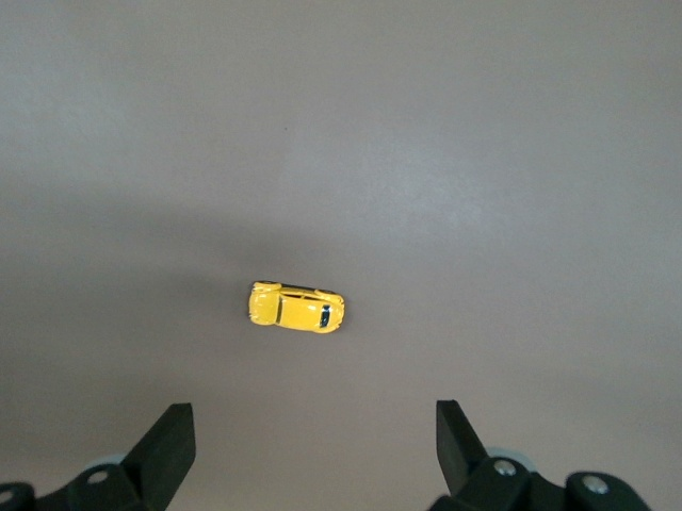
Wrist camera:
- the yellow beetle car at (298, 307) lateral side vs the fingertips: left
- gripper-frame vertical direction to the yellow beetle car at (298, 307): down
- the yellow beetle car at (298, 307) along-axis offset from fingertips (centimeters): 26.8
